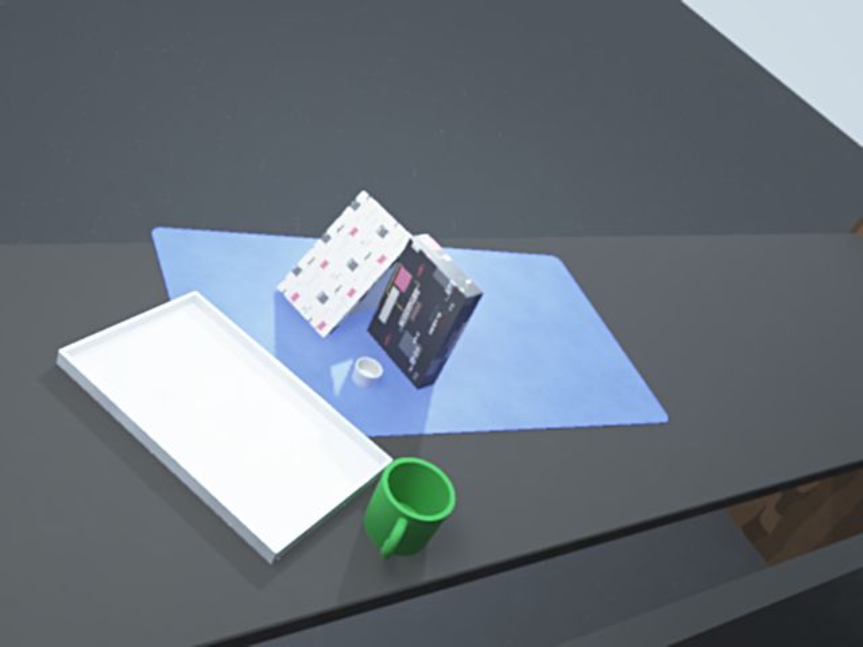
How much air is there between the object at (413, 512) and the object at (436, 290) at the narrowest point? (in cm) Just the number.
17
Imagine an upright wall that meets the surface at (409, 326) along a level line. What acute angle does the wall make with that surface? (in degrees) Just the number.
0
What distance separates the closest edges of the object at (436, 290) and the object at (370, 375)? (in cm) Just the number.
4
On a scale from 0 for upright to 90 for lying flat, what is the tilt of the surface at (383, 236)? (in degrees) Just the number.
33
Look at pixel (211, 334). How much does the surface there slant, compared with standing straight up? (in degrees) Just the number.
90
